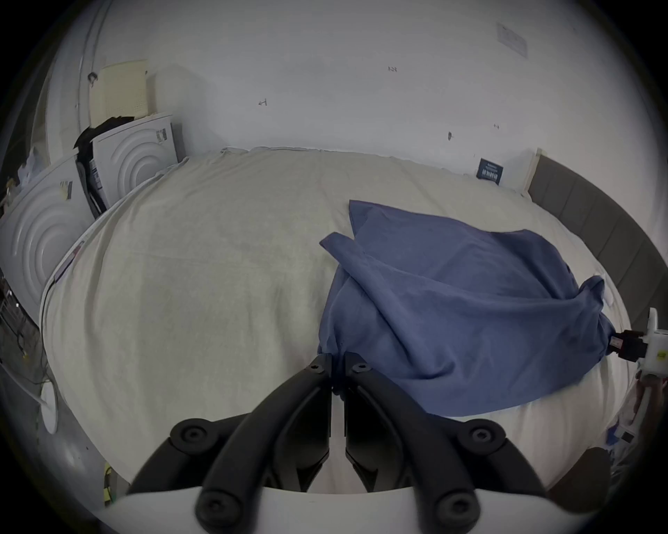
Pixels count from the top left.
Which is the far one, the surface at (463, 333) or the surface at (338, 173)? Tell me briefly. Looks like the surface at (338, 173).
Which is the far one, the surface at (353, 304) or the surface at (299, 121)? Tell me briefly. Looks like the surface at (299, 121).
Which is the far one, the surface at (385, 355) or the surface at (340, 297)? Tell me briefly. Looks like the surface at (340, 297).
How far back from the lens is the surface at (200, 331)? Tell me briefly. About 16.6 cm.
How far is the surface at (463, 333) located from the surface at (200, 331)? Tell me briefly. Roughly 27.0 cm in a straight line.
